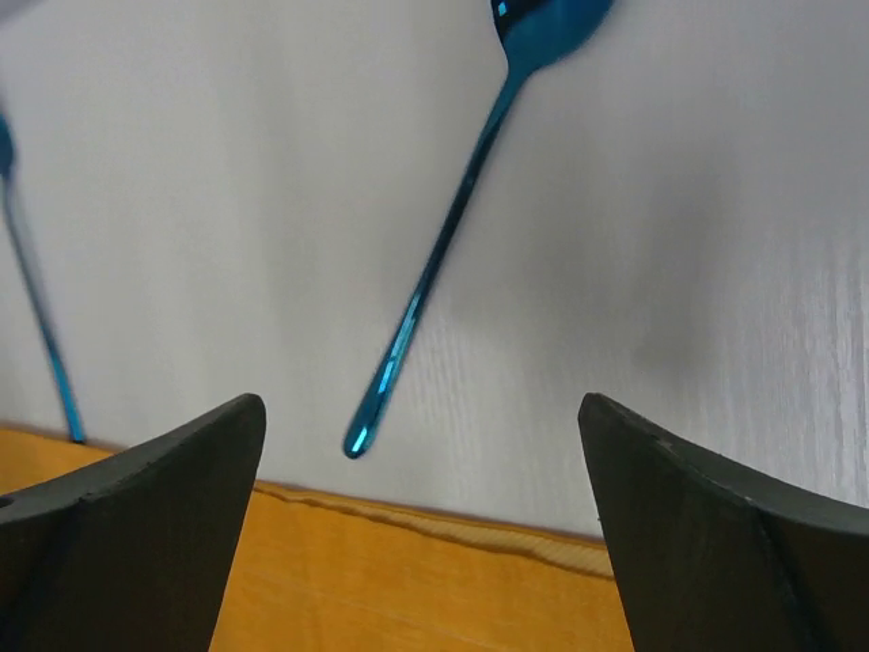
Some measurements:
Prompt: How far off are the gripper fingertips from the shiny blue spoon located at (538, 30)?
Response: Distance is 4.4 in.

